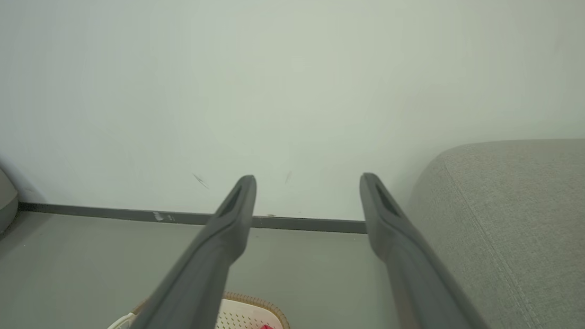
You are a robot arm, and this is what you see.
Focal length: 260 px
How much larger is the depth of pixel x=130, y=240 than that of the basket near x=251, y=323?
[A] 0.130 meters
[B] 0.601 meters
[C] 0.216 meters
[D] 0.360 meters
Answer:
[D] 0.360 meters
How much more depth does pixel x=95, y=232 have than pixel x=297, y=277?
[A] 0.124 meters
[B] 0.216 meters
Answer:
[B] 0.216 meters
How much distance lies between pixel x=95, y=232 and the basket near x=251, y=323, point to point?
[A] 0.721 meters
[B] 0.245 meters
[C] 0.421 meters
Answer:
[A] 0.721 meters
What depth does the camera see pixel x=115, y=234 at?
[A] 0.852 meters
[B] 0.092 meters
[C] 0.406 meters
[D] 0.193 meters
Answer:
[A] 0.852 meters
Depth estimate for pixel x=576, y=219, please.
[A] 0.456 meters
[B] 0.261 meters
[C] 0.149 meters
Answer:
[B] 0.261 meters
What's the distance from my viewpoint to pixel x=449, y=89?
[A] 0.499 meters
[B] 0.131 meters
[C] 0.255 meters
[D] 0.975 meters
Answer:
[A] 0.499 meters
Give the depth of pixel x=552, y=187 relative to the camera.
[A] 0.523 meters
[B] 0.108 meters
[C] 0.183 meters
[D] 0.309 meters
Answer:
[D] 0.309 meters
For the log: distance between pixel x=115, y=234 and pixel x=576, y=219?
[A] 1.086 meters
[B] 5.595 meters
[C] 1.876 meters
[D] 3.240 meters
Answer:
[A] 1.086 meters
